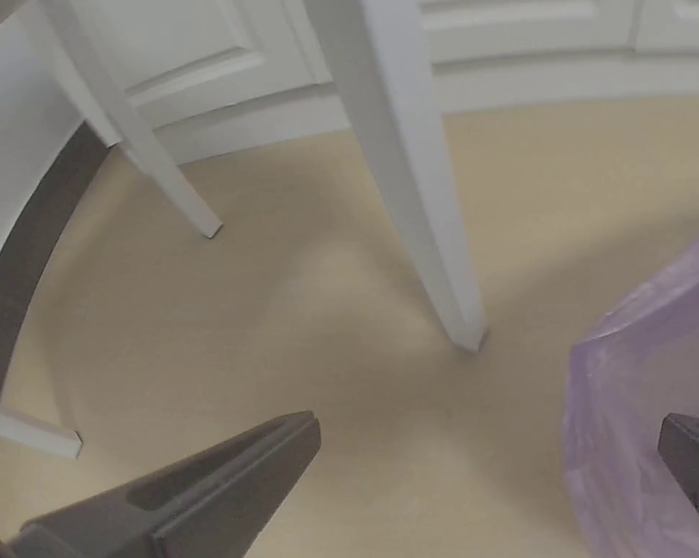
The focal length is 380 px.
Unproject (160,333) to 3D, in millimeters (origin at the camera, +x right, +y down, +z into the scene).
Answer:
(-231, 67, 464)

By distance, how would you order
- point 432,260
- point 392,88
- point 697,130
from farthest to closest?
point 697,130 > point 432,260 > point 392,88

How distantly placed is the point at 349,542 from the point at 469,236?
297 millimetres

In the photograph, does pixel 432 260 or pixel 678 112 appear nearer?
pixel 432 260

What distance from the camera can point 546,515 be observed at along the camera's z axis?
8.92 inches

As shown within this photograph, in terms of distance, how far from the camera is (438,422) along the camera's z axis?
29.3 centimetres

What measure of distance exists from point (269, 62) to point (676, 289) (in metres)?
0.516

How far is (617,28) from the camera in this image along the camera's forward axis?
295 millimetres

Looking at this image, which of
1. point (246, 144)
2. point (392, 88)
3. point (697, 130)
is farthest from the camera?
point (246, 144)

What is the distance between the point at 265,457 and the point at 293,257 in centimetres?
36.1

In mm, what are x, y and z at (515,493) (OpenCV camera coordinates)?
(111, 165, 244)

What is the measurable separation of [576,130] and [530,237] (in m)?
0.179

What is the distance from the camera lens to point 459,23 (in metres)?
0.348

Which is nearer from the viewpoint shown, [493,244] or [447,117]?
[493,244]

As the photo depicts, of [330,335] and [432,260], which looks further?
[330,335]

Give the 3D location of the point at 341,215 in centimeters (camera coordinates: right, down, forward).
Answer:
(-1.0, -7.3, 44.4)

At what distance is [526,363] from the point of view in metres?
0.284

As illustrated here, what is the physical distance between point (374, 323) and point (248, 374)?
138 millimetres

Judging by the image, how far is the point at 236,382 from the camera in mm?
389

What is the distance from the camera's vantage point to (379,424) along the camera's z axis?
312mm

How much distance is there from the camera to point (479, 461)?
26.6 cm

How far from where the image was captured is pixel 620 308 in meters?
0.262

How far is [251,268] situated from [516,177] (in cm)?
32.2
